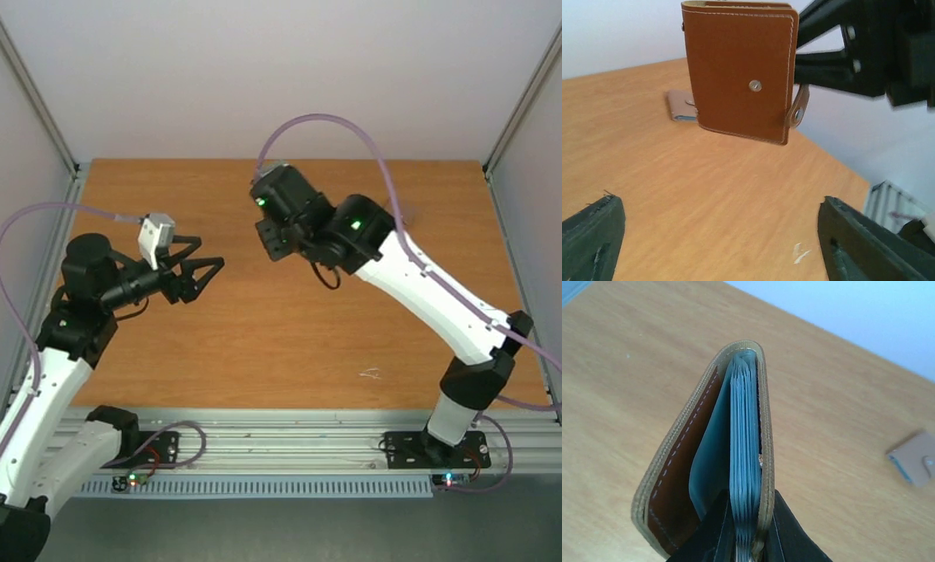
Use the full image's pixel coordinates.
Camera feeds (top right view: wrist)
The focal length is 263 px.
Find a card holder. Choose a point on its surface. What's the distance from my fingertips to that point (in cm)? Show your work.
Where the fingertips would meet: at (720, 211), depth ≈ 9.5 cm
Card holder: at (742, 70), depth ≈ 17.2 cm
Forward = object depth - fingertip depth = 17.2 - 9.5 = 7.7 cm
Right of the fingertips ≈ 1.5 cm
Down from the fingertips ≈ -6.5 cm
Total distance = √(forward² + right² + down²) = √(7.7² + 1.5² + (-6.5)²) = 10.2 cm
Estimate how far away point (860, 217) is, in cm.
7.4
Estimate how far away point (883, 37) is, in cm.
13.5
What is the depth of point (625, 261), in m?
0.361
